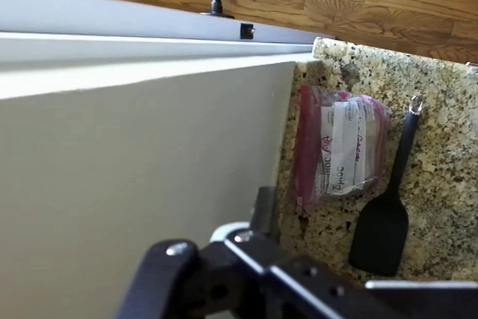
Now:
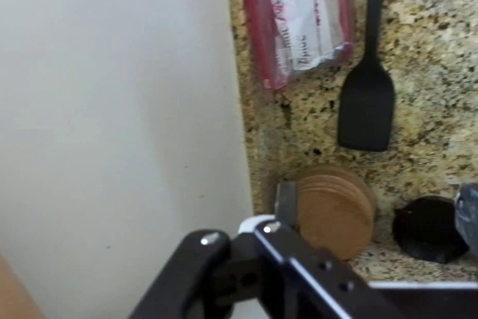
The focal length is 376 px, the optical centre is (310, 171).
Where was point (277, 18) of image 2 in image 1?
[323, 150]
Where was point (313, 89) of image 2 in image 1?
[333, 208]
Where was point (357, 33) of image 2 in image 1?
[384, 170]
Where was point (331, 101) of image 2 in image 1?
[347, 222]
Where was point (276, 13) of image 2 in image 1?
[323, 145]
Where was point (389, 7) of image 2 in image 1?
[414, 155]
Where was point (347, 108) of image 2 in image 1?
[362, 230]
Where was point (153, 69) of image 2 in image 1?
[230, 187]
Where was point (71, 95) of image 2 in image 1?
[182, 214]
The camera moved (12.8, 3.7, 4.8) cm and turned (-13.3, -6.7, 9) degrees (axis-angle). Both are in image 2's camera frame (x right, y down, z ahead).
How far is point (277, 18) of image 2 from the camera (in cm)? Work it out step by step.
Same point in image 1: (323, 150)
Lens distortion: small
Without the rotation = (323, 150) rotated by (13.3, 6.7, -9) degrees = (358, 54)
Parallax in x = 358 − 277 = 81 px
Pixels from centre = 358 − 310 = 48 px
Depth = (focal length × move right − pixels from centre × move ahead) ÷ parallax = (376 × 12.8 − 48 × 4.8) ÷ 81 = (4812.8 − 230.4) ÷ 81 = 4582.4 ÷ 81 = 56.6 cm
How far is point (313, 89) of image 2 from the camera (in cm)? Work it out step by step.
Same point in image 1: (333, 208)
Lens distortion: small
Without the rotation = (333, 208) rotated by (13.3, 6.7, -9) degrees = (377, 113)
Parallax in x = 377 − 313 = 64 px
Pixels from centre = 377 − 310 = 67 px
Depth = (focal length × move right − pixels from centre × move ahead) ÷ parallax = (376 × 12.8 − 67 × 4.8) ÷ 64 = (4812.8 − 321.6) ÷ 64 = 4491.2 ÷ 64 = 70.2 cm
